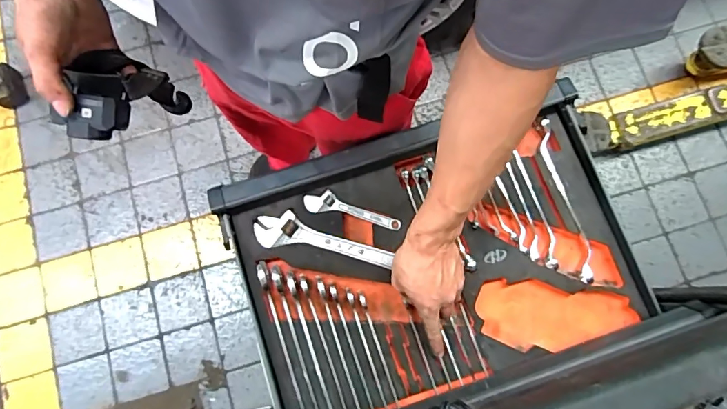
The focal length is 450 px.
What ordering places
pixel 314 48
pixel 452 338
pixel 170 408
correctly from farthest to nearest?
pixel 170 408 > pixel 452 338 > pixel 314 48

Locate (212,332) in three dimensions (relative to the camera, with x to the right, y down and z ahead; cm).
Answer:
(-45.2, 38.1, 136.2)

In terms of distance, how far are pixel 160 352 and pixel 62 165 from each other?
663 mm

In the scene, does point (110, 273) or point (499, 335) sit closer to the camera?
point (499, 335)

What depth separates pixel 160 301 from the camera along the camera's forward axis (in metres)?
1.372

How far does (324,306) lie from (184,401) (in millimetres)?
923

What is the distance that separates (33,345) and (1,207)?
1.435 ft

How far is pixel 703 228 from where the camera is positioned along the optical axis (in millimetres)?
1449

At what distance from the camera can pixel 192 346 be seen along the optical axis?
4.447 ft

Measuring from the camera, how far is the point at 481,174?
1.513 ft

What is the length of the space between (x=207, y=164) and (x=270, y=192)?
0.861 m

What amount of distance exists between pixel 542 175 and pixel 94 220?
1.321 metres

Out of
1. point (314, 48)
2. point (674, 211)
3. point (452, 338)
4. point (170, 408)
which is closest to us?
point (314, 48)

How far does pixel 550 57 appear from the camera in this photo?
0.359m

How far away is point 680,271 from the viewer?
4.648 ft

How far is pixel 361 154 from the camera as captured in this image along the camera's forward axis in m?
0.671

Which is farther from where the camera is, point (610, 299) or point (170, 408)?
point (170, 408)

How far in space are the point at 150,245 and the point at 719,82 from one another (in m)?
1.871

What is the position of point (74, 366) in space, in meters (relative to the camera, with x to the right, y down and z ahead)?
(-0.847, 0.474, 1.335)

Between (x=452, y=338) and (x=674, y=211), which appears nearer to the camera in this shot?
(x=452, y=338)

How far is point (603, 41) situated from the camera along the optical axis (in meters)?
0.342

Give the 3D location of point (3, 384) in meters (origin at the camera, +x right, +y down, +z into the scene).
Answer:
(-1.053, 0.526, 1.333)

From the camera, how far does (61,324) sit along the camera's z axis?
1.363 m
